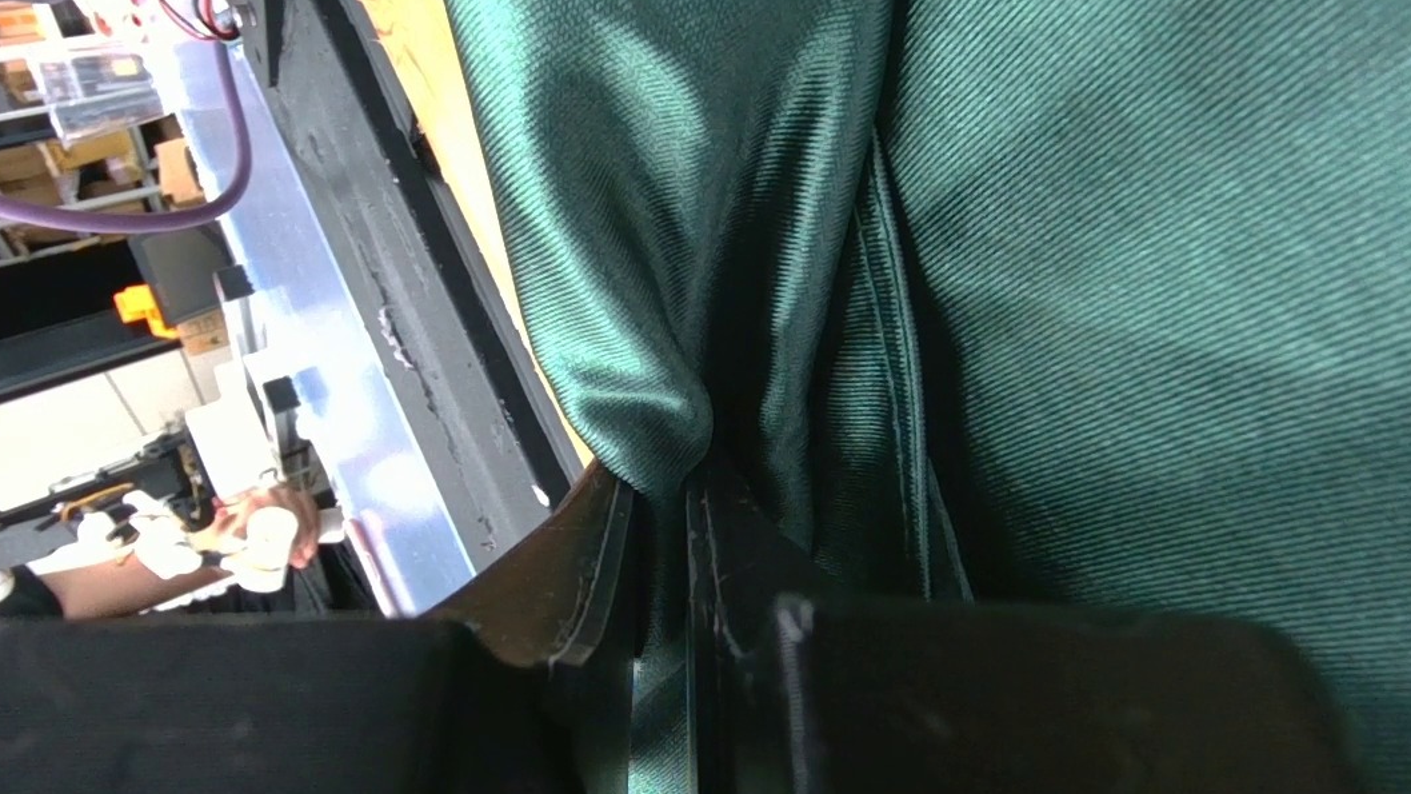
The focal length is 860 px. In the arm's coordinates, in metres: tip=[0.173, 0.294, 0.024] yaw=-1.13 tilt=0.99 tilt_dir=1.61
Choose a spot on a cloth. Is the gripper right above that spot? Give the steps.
Cloth: pixel (671, 483)
Going straight down, the gripper lands at: (721, 428)
Offset right in the image: about 0.023 m (as if seen from straight overhead; perspective puts the point's pixel left of the landing spot)
Offset up in the image: about 0.017 m (as if seen from straight overhead; perspective puts the point's pixel below the landing spot)
Image right, in the arm's axes = (cos(yaw), sin(yaw)) = (cos(-1.13), sin(-1.13)) = (0.427, -0.904)
Image up, in the arm's axes = (-sin(yaw), cos(yaw)) = (0.904, 0.427)
Move = offset right * image right + offset up * image up = 0.023 * (0.427, -0.904) + 0.017 * (0.904, 0.427) = (0.025, -0.014) m
Target = tip + move = (0.173, 0.294) + (0.025, -0.014) = (0.198, 0.280) m
Length of the move = sqrt(0.025^2 + (-0.014)^2) = 0.029 m
Lined up (within 0.02 m)? 0.029 >= 0.02, so no
